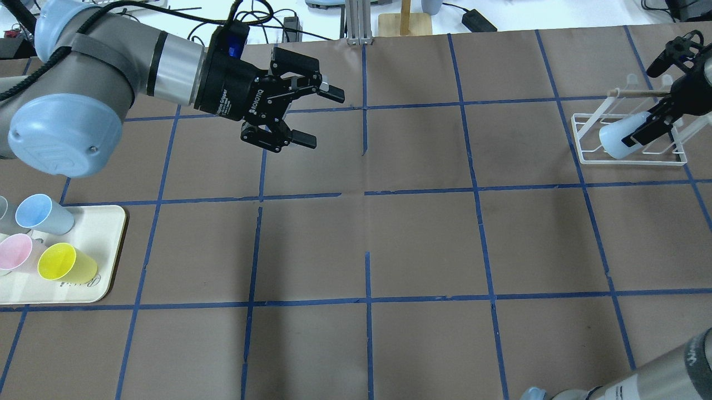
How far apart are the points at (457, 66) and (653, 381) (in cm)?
84.5
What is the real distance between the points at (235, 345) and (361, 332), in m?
0.249
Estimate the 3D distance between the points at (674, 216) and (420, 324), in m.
0.593
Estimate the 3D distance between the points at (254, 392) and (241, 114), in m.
0.529
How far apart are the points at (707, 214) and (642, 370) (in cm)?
67.1
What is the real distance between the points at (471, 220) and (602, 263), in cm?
27.1
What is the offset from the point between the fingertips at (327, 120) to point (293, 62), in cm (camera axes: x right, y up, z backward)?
-3.3, 5.2, 8.5
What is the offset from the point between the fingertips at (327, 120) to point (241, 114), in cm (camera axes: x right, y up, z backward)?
-10.0, -0.6, 6.7
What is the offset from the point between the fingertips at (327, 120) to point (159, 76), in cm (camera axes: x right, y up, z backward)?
-17.3, 2.4, 12.0
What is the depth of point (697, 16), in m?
1.074
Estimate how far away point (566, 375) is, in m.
0.714
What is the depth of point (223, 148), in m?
0.956
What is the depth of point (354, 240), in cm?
83.7
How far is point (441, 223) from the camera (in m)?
0.847
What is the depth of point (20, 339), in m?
0.795
